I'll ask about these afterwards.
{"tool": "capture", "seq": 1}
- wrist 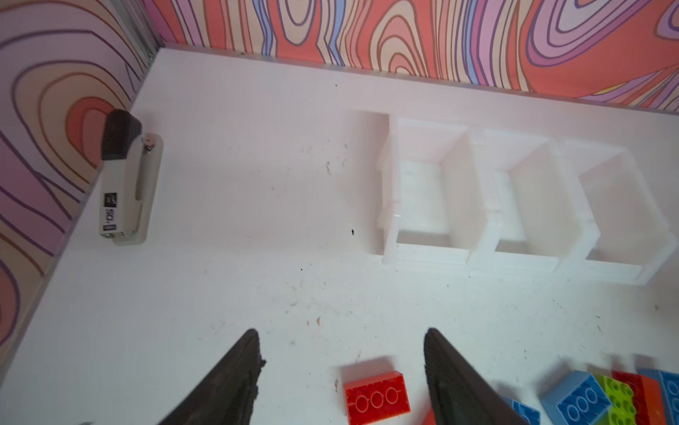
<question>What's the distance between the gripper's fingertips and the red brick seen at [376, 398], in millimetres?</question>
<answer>208</answer>
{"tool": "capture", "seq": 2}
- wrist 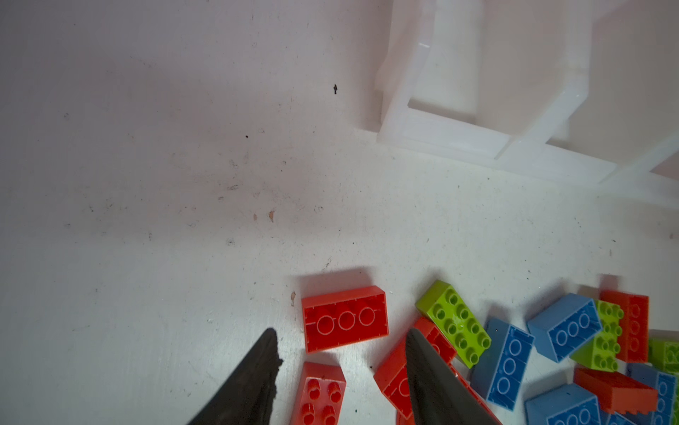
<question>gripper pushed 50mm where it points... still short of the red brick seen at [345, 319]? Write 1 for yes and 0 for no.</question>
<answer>1</answer>
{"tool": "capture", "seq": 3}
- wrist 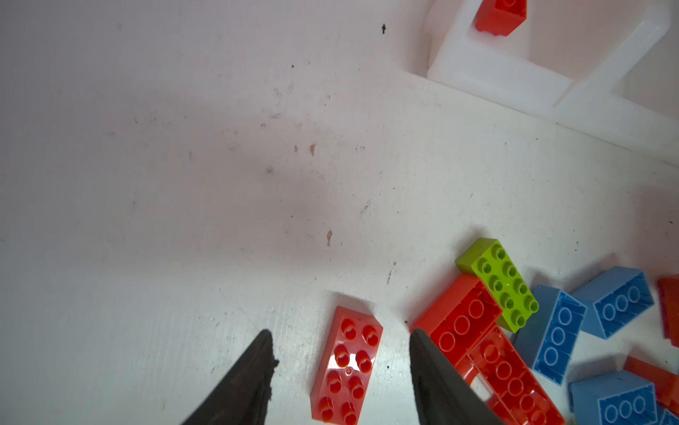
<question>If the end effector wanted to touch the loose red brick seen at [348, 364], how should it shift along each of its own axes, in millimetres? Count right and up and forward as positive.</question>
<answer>+5, -69, +36</answer>
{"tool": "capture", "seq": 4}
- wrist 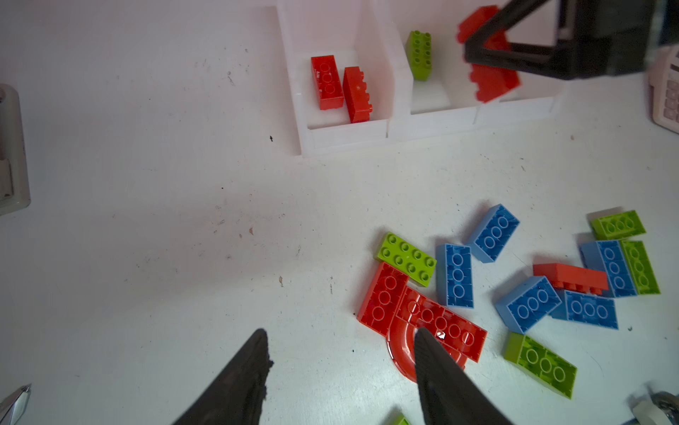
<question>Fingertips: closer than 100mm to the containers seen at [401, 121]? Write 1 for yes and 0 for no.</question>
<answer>0</answer>
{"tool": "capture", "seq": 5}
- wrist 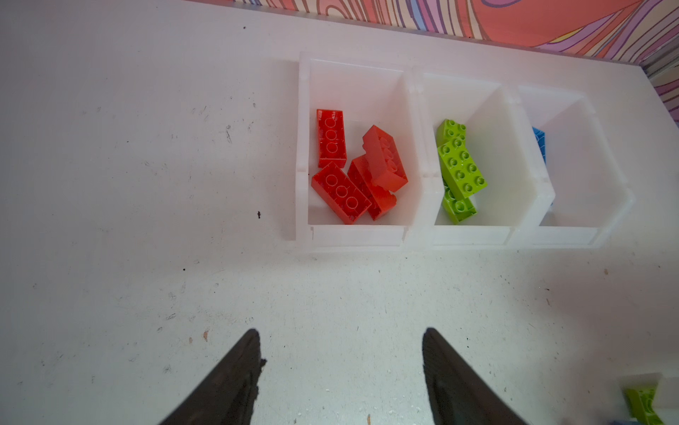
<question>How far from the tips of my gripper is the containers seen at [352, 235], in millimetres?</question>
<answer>136</answer>
